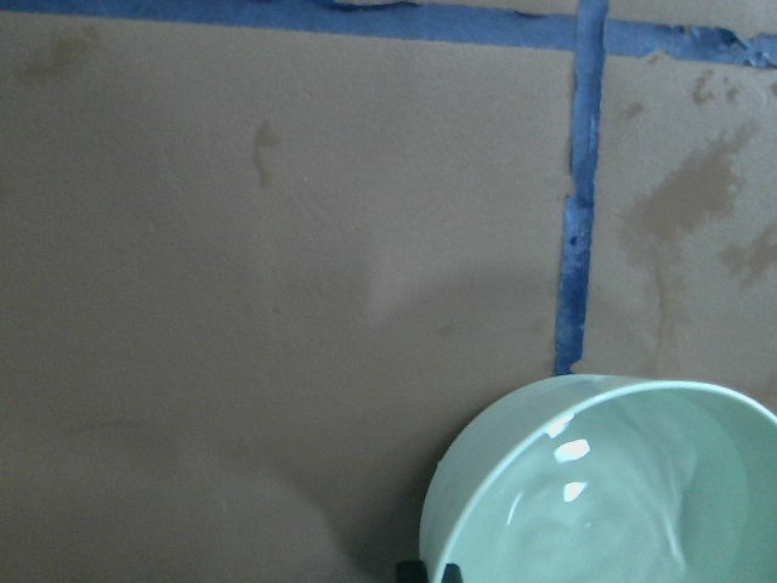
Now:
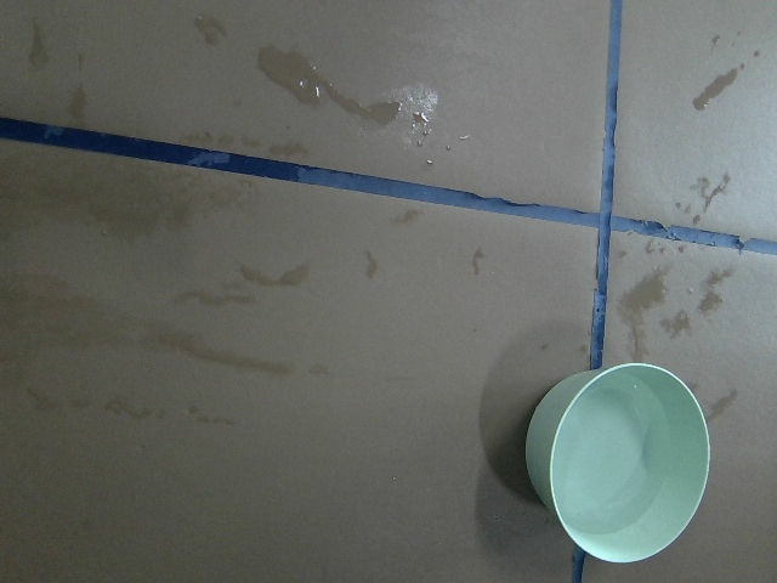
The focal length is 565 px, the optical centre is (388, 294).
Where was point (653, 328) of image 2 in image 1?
[704, 269]
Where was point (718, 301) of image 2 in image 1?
out of view
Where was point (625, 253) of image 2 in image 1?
[642, 107]
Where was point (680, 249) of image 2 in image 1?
[775, 89]
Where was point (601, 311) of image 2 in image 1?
[581, 243]
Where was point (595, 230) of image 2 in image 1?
[566, 57]
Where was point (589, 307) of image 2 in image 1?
[552, 238]
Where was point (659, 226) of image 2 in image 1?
[728, 38]
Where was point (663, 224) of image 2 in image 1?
[738, 31]
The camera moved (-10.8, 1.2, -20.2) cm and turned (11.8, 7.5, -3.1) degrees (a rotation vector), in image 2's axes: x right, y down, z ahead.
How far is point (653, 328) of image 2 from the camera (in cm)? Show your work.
Match in image 1: (704, 269)
Lens distortion: small
With the camera's turn undone = (704, 269) rotated by (-11.8, -7.5, 3.1) degrees = (614, 399)
Parallax in y = 399 - 328 = 71 px
Pixels from centre = 399 - 294 = 105 px
Depth = (focal length * move down - pixels from centre * move ahead) / parallax = (565 * 1.2 - 105 * (-20.2)) / 71 = (678 - (-2121)) / 71 = 2799 / 71 = 39.4 cm
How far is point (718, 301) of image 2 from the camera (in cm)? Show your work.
Match in image 1: out of view, so can't triangulate
Depth ≈ 41.9 cm
